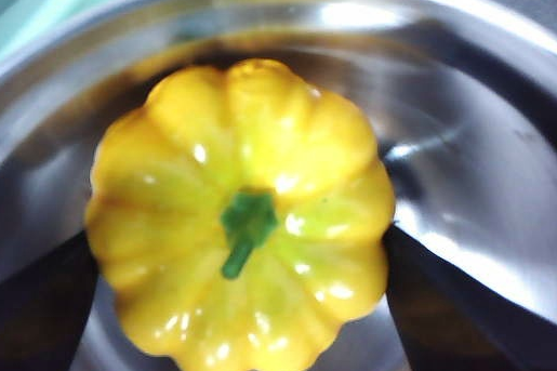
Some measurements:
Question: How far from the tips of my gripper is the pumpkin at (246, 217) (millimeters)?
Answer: 29

